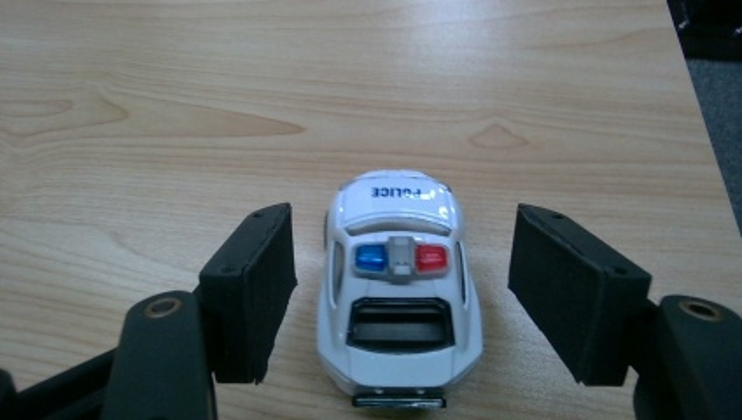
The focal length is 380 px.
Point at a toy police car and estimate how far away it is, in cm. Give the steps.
Location: (398, 310)
Edges: (322, 288), (473, 288)
Size in pixels = 473 − 322 = 151 px
Real size ≈ 3.7 cm
Distance = focal length × real size / size in pixels = 380 × 3.7 / 151 = 9.3 cm
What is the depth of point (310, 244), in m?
0.13
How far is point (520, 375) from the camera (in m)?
0.11
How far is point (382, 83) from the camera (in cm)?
15.6
